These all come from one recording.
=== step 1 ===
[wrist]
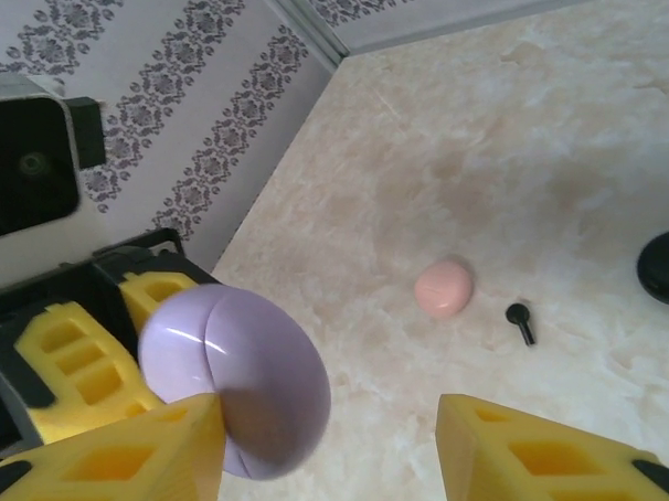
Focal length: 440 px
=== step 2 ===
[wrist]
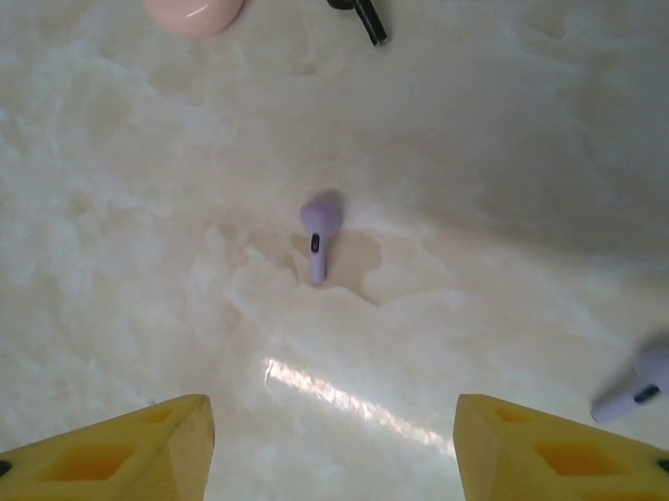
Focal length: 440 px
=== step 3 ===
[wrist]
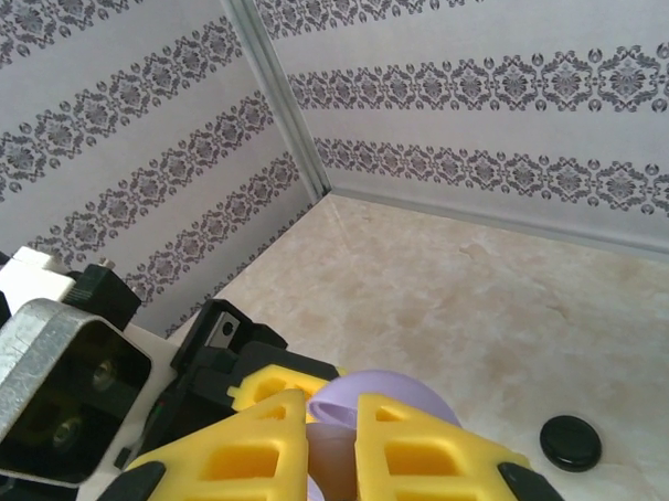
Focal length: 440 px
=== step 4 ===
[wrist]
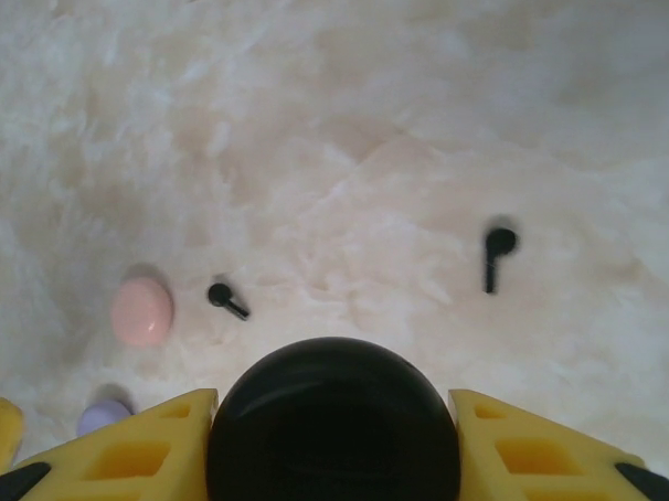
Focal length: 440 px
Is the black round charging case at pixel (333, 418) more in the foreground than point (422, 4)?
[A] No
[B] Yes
[B]
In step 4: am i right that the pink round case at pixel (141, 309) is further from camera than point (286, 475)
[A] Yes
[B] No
[A]
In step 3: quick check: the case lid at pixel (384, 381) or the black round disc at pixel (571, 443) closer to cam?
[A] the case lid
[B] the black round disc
[A]
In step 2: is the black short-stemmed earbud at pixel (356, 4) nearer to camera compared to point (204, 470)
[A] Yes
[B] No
[B]
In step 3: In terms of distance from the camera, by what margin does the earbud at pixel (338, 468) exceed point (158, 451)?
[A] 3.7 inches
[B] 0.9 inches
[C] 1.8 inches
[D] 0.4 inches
[B]
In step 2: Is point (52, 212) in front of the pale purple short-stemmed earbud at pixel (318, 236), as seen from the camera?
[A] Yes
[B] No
[B]
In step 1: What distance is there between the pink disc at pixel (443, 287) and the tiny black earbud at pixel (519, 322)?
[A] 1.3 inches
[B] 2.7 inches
[B]
